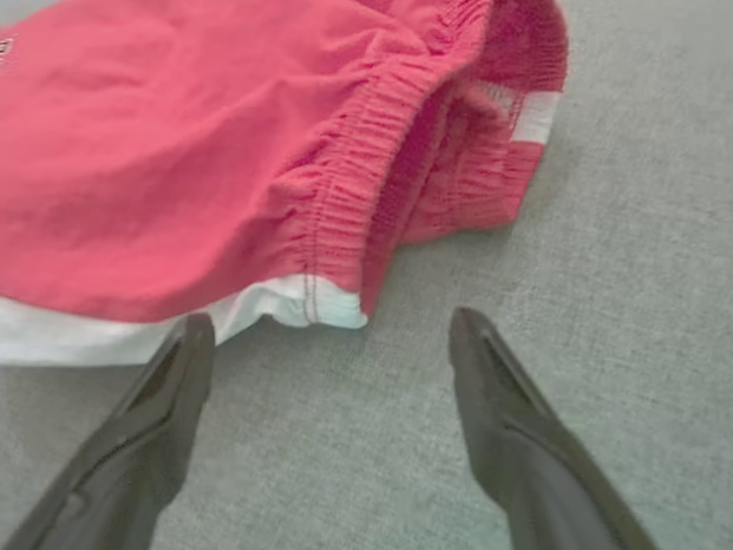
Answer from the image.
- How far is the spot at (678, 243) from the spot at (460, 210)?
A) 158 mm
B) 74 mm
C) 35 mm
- B) 74 mm
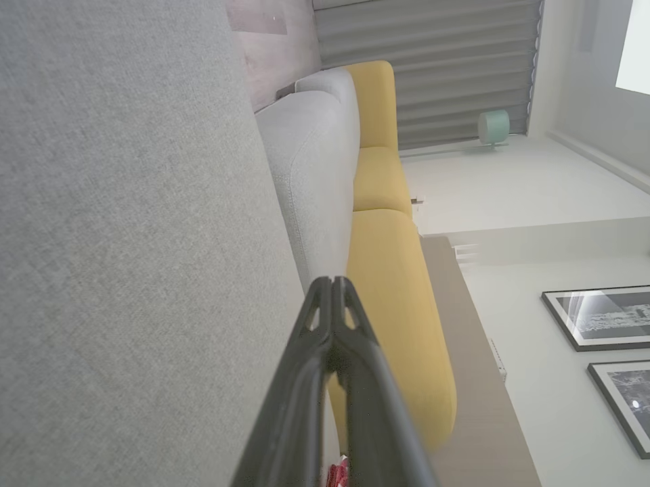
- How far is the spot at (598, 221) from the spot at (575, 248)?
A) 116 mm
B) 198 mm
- B) 198 mm
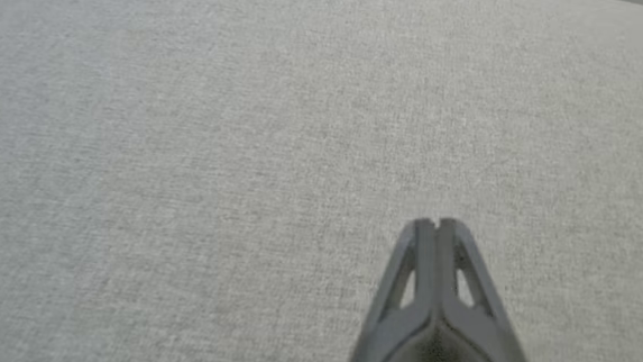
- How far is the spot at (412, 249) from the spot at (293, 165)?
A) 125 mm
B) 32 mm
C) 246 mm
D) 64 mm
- A) 125 mm
